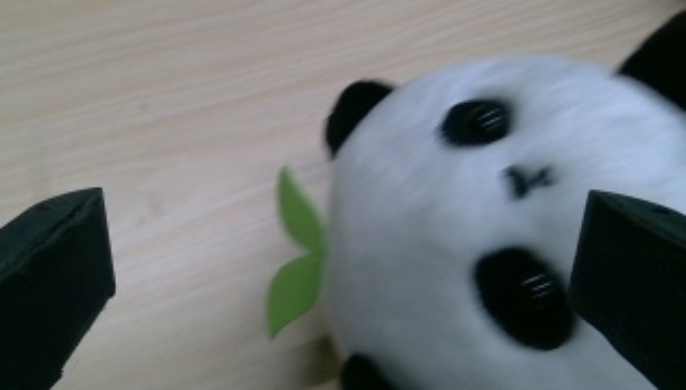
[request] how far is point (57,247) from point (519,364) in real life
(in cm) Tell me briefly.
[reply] Measured point to point, point (519,364) and point (57,247) are 9.8 centimetres apart.
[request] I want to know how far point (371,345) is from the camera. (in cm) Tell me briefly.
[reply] Looking through the camera, point (371,345) is about 13.1 centimetres away.
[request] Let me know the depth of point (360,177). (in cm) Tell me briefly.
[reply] In camera coordinates, point (360,177) has a depth of 13.5 centimetres.
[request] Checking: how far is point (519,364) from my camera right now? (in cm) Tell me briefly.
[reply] Point (519,364) has a depth from the camera of 11.1 centimetres.
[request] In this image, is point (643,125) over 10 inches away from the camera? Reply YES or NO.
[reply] NO
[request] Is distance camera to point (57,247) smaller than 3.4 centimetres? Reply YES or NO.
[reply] NO
